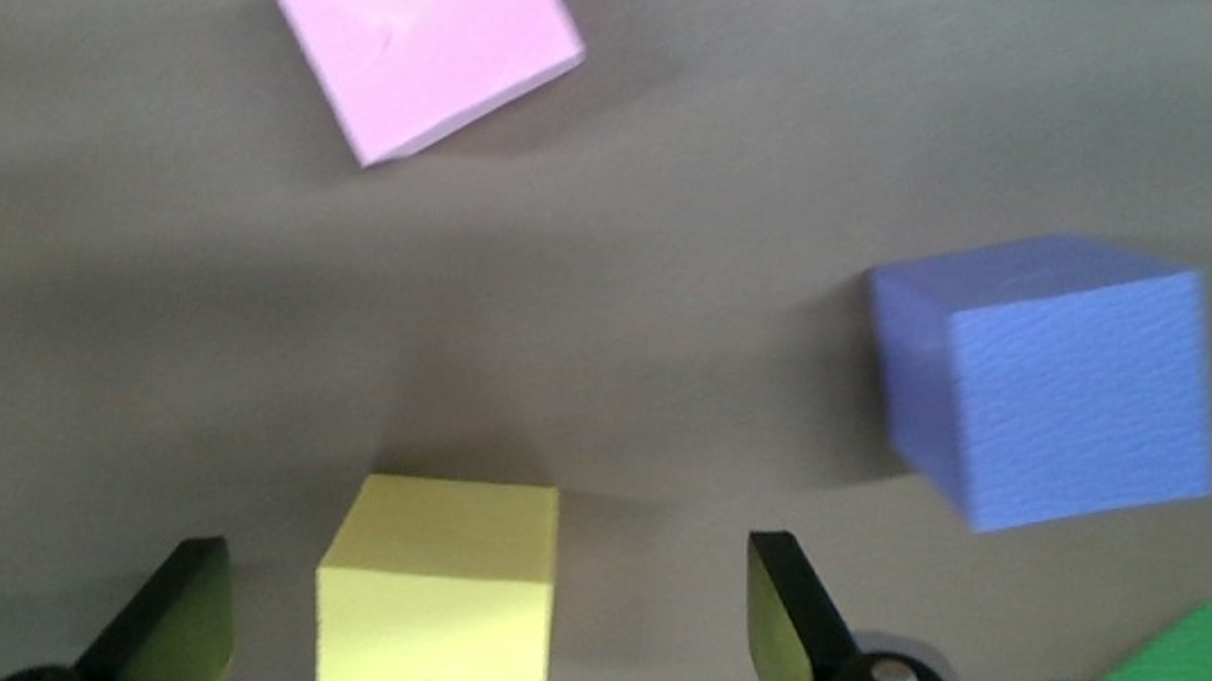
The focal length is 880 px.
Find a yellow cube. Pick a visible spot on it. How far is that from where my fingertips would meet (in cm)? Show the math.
Where the fingertips would meet: at (489, 550), depth ≈ 16.4 cm
Yellow cube: at (432, 648), depth ≈ 23.0 cm
Ahead = object depth - fingertip depth = 23.0 - 16.4 = 6.6 cm
Right of the fingertips ≈ -2.0 cm
Down from the fingertips ≈ 5.0 cm
Total distance = √(ahead² + right² + down²) = √(6.6² + (-2.0)² + 5.0²) = 8.5 cm
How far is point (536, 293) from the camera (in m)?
0.277
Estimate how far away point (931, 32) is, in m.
0.263
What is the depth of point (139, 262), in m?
0.279
